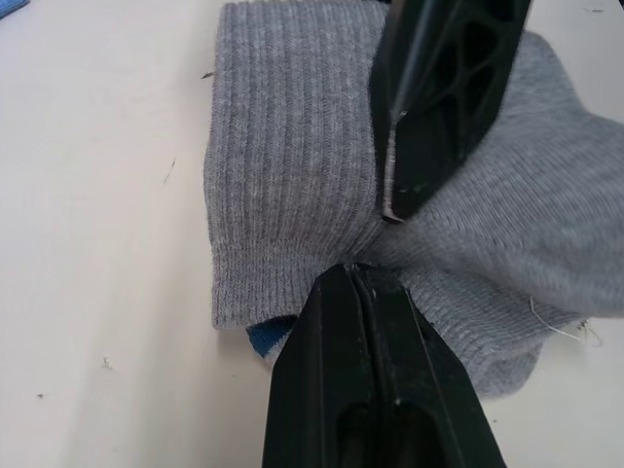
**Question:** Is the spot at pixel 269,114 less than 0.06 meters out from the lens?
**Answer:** No

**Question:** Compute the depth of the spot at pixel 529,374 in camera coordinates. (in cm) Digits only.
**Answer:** 8.7

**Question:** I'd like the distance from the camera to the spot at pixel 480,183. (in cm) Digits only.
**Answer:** 8.0

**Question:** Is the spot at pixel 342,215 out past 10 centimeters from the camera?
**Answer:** No

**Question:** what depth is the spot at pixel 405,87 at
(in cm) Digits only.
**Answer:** 7.1

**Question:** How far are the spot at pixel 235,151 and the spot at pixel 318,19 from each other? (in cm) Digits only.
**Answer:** 3.3

